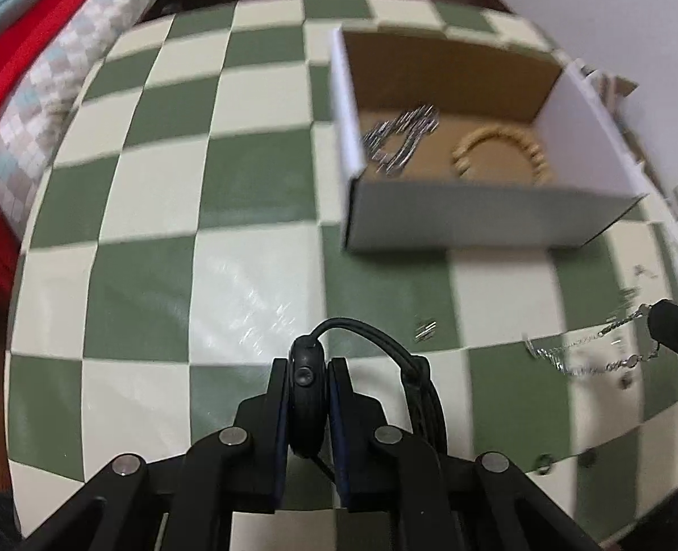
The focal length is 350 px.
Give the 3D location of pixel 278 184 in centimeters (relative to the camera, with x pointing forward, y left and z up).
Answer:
(21.3, 3.8, 5.8)

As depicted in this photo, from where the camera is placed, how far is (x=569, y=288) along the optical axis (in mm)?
199

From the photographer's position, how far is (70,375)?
163 mm

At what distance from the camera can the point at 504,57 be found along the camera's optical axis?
18.9 centimetres

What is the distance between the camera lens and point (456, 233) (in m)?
0.184

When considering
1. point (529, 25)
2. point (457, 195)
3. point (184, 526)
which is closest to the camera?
point (184, 526)

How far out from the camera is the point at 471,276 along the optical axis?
0.198m

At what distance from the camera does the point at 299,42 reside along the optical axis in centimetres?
27.0

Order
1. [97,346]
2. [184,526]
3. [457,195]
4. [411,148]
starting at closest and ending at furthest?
[184,526]
[457,195]
[97,346]
[411,148]

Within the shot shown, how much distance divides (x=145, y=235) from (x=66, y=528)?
190mm

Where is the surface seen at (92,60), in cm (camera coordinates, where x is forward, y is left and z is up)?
(30.5, 31.2, 28.5)

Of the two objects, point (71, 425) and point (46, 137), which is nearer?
point (71, 425)

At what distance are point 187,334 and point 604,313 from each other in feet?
0.900

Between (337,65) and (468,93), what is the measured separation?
0.393 ft

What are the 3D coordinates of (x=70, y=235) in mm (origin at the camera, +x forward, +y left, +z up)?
(195, 192, 29)

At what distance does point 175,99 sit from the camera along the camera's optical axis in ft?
0.790

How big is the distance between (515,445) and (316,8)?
425mm

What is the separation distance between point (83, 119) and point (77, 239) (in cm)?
13.6

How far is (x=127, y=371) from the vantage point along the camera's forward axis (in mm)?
168

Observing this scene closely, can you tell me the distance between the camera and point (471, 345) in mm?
184

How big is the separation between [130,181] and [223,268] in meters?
0.106

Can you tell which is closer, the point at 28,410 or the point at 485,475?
the point at 485,475

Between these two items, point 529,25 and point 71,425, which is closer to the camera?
point 71,425
